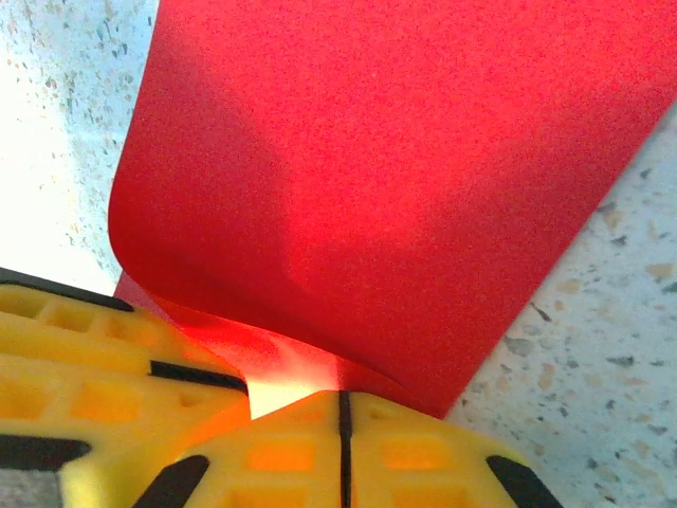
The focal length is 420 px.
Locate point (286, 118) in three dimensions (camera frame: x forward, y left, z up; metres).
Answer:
(0.082, 0.011, 0.028)

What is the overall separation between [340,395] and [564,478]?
43 millimetres

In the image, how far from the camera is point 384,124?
0.071 m

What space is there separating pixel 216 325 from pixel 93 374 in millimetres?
39

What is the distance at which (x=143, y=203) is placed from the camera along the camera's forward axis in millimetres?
113

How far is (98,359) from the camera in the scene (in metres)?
0.082

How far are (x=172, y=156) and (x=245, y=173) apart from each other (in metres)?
0.024

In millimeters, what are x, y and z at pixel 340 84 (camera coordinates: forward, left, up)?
(74, 0, 31)

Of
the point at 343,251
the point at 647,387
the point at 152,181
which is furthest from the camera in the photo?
the point at 152,181

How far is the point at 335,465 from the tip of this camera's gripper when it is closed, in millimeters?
33

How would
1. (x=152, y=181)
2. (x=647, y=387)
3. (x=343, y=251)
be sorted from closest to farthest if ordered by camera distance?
(x=647, y=387) < (x=343, y=251) < (x=152, y=181)

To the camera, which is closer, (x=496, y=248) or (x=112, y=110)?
(x=496, y=248)

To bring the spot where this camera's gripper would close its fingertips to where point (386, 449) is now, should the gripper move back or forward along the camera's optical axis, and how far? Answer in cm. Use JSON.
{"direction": "back", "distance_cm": 2.5}

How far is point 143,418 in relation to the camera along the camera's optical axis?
0.218 ft

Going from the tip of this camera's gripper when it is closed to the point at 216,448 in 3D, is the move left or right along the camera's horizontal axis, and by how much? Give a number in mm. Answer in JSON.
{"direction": "left", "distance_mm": 21}

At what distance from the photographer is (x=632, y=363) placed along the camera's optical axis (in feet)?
0.200

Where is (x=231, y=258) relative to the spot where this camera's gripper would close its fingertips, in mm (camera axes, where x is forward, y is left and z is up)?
(8, 28, 34)

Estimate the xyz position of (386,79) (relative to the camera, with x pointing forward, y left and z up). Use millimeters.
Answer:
(69, -8, 30)

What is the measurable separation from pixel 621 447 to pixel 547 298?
0.026 meters

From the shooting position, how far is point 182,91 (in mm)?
95

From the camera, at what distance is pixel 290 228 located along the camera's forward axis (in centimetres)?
8.8

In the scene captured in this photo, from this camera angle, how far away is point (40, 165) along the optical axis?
14.1 centimetres

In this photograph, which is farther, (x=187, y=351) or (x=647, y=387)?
(x=187, y=351)

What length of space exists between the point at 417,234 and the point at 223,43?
0.184ft

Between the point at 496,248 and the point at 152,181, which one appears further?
the point at 152,181

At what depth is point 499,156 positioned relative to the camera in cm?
6.3

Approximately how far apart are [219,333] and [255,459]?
4.8 cm
